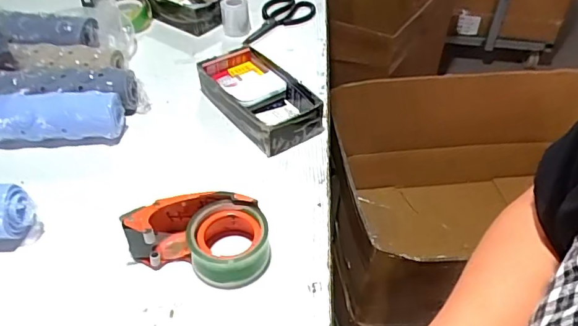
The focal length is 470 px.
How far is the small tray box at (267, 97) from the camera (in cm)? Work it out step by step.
Opposite edges: (218, 56), (307, 140)
Real size ~ 19.8 cm
Apparent size = sqrt((307 - 218)**2 + (140 - 56)**2) = 122 px
Depth = focal length * real size / apparent size = 470 * 19.8 / 122 = 76.3 cm
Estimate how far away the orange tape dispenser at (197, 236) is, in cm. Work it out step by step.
Opposite edges: (122, 229), (268, 229)
Real size ~ 17.2 cm
Apparent size = 268 - 122 = 146 px
Depth = focal length * real size / apparent size = 470 * 17.2 / 146 = 55.4 cm
